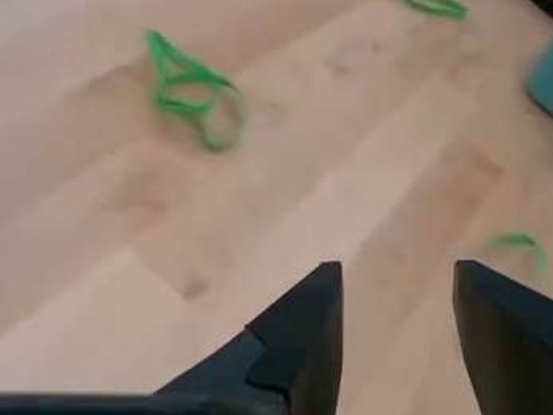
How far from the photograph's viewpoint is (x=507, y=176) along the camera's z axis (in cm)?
38.7

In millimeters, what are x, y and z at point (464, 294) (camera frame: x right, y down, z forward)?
(35, 16, 93)

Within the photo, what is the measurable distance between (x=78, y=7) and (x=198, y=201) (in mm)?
160

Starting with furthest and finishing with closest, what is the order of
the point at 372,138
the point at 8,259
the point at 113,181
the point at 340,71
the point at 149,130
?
the point at 340,71 > the point at 372,138 > the point at 149,130 > the point at 113,181 > the point at 8,259

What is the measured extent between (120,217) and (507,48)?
1.342 feet

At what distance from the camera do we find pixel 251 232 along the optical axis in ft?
0.979

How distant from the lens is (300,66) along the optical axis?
38.4 cm

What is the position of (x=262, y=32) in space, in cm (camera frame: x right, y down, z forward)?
(-1.0, -13.1, 39.2)

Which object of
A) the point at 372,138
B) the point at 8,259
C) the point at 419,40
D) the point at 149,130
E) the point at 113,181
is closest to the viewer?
the point at 8,259

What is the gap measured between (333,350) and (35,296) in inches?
7.89

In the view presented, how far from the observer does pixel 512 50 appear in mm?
490

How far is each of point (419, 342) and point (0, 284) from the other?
213 mm

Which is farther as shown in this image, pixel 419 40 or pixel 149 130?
pixel 419 40

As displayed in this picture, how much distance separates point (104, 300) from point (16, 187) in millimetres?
74

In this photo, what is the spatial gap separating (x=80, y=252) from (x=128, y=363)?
60 mm

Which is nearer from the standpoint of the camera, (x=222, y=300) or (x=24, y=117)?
(x=222, y=300)

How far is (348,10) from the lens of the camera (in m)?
0.441

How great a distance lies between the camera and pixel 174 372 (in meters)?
0.248

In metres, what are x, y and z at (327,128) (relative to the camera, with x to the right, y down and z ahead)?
(0.036, -0.055, 0.359)

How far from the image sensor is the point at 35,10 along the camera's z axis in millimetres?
340

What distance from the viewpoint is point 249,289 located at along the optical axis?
0.280 meters

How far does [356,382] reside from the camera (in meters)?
0.268

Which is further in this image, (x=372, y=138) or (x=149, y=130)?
(x=372, y=138)
